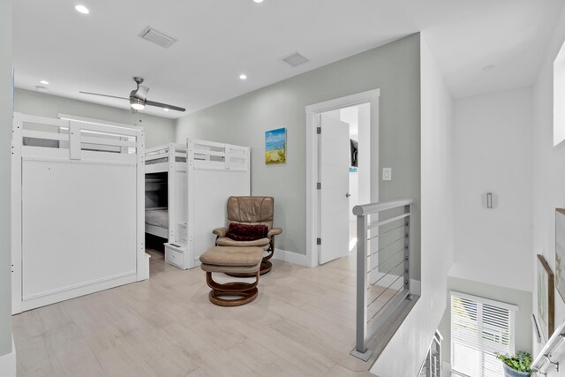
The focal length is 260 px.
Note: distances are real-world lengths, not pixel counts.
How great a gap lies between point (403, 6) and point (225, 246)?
281 cm

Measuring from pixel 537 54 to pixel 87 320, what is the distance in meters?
5.14

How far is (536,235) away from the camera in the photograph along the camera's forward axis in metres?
3.54

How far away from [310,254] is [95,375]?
2426 millimetres

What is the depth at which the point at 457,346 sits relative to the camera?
17.4 ft

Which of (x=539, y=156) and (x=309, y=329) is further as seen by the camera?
(x=539, y=156)

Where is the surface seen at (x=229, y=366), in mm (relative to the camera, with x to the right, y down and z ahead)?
(-311, 1057, 1546)

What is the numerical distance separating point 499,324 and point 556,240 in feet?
11.3

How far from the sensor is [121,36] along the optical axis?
8.98 ft

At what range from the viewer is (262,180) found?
4074mm

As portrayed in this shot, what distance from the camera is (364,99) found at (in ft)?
9.76

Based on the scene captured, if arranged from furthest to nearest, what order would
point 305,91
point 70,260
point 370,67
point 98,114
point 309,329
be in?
point 98,114 > point 305,91 > point 370,67 > point 70,260 > point 309,329

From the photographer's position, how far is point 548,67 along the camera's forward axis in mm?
2707

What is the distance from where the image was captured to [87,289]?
2.54 metres

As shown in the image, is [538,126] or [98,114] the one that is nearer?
[538,126]

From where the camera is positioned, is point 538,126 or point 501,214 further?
point 501,214

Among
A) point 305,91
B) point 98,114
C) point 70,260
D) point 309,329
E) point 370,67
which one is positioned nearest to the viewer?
point 309,329

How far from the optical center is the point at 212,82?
13.0 feet

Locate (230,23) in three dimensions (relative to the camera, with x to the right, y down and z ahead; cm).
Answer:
(-50, -159, 251)

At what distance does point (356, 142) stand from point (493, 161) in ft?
10.8

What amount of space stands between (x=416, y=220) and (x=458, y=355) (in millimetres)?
4641

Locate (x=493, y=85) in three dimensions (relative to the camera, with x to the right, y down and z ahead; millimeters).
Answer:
(3105, -1523, 3846)

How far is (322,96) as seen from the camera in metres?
3.36
